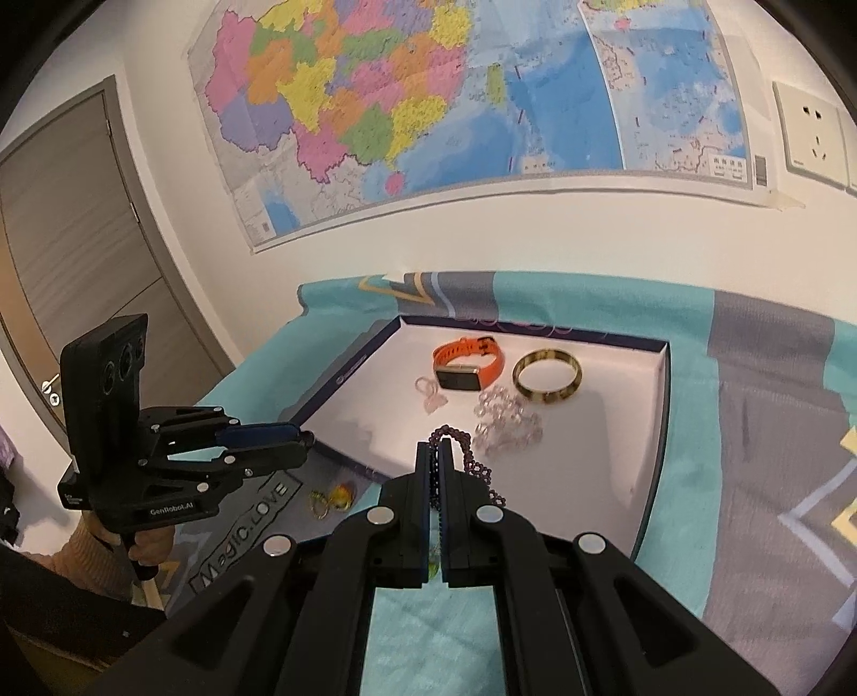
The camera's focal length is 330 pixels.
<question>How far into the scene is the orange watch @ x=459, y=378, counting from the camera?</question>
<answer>Approx. 11.4 inches.</answer>
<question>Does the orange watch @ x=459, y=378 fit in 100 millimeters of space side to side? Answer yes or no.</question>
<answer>Yes.</answer>
